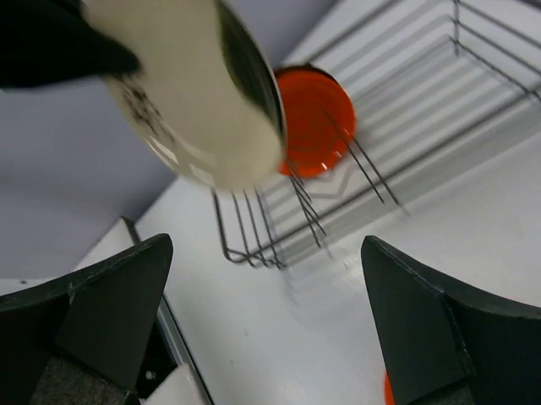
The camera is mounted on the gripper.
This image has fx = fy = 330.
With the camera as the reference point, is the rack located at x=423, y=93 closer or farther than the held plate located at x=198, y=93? Farther.
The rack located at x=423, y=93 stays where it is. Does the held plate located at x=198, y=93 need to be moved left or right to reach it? Right.
